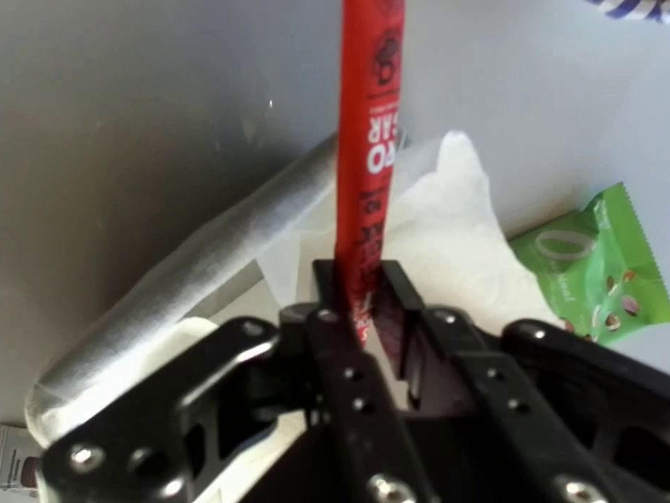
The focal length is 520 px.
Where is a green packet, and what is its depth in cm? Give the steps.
Location: (598, 264)
Endpoints: (566, 213), (624, 335)
Span in pixels = sqrt((624 - 566)^2 + (335 - 213)^2) = 135 px
Actual span ≈ 7.9 cm
Distance = focal length * actual span / span in pixels = 520 * 7.9 / 135 = 30.4 cm
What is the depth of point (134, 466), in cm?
8.4
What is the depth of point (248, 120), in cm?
27.2
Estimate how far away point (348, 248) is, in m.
0.148
